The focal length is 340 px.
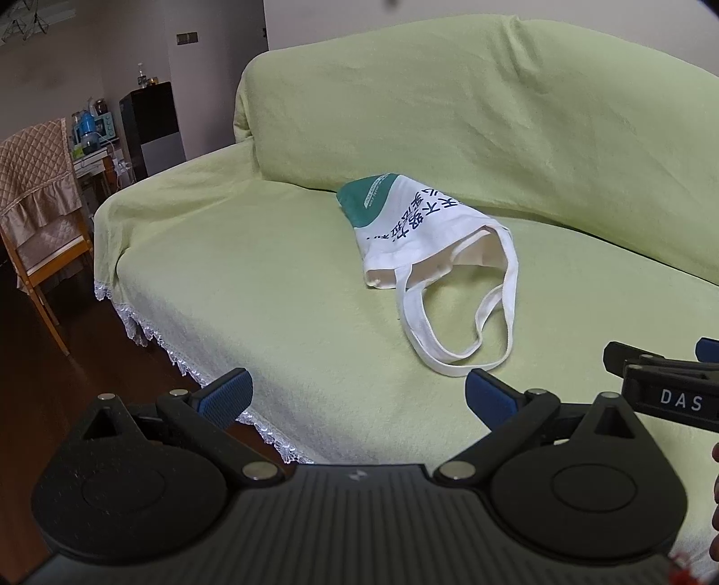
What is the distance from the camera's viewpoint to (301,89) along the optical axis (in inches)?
32.12

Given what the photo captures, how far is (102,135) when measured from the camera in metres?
1.994

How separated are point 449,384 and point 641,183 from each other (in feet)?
2.003

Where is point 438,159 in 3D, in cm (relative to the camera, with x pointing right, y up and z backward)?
(17.7, 31.2, -72.3)

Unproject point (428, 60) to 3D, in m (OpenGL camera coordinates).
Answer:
(0.148, 0.527, -0.613)

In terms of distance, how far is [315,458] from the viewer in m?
0.415

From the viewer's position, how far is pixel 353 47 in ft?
2.264

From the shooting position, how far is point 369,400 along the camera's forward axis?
368mm

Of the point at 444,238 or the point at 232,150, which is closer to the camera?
the point at 444,238

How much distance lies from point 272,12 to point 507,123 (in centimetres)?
112.8

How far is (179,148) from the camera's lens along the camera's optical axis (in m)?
1.734

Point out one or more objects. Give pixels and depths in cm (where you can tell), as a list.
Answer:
- sofa [315,279]: 55.8 cm
- black cabinet [151,126]: 153.9 cm
- shopping bag [418,225]: 49.5 cm
- cluttered side table [94,158]: 144.9 cm
- wooden chair [41,216]

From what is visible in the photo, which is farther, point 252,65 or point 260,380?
point 252,65

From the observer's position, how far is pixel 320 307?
0.500 meters

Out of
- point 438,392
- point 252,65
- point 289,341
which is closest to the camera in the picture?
point 438,392

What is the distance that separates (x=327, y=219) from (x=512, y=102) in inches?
19.43

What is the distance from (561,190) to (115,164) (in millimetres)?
2482

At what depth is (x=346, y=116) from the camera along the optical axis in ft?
2.572
